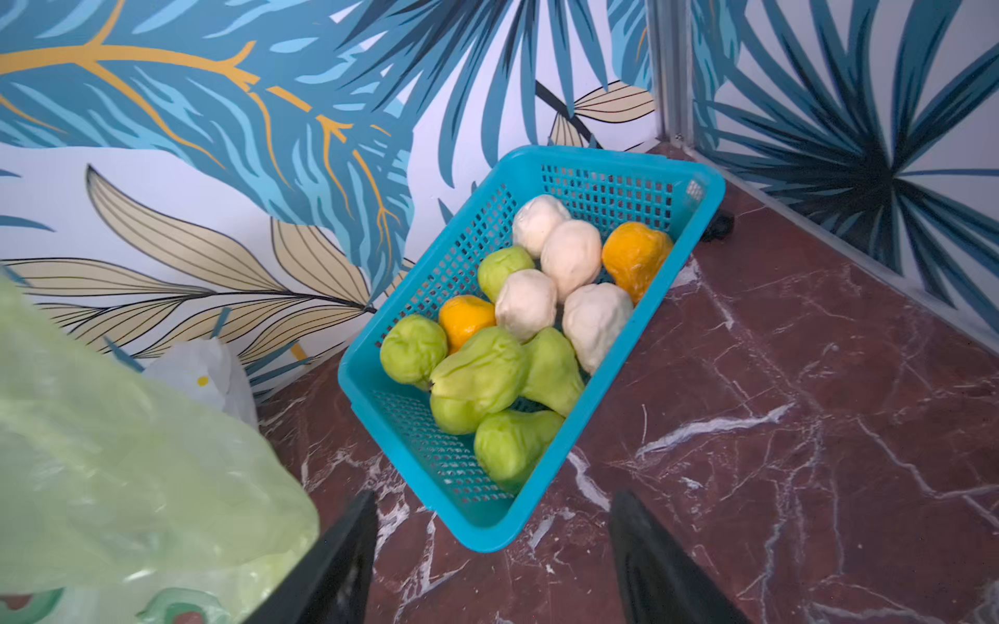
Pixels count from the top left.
<question>Along the viewing direction, how far away is the teal basket @ <612, 187>?
A. 76.0 centimetres B. 20.1 centimetres C. 39.1 centimetres D. 147.6 centimetres</question>
<answer>C. 39.1 centimetres</answer>
<question>Tell me whether the jaws would still fall short of the green pear @ <553, 386> once pushed 16 centimetres along their axis.
A. No B. Yes</question>
<answer>B. Yes</answer>
<question>To center the gripper's aim on the teal basket @ <612, 187>, which vertical direction in the camera picture?
A. down B. up</question>
<answer>B. up</answer>
